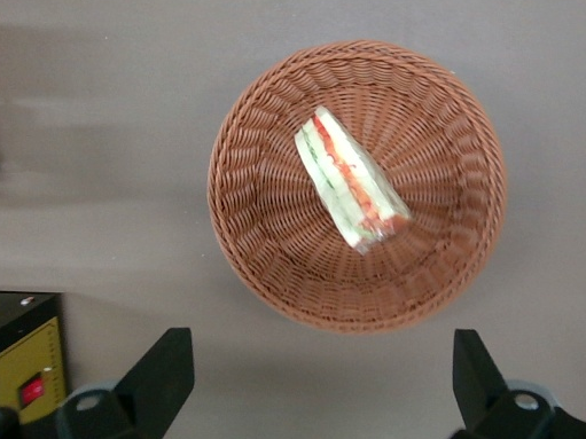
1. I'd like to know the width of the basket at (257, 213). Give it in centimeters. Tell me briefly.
Something like 29.1 cm.
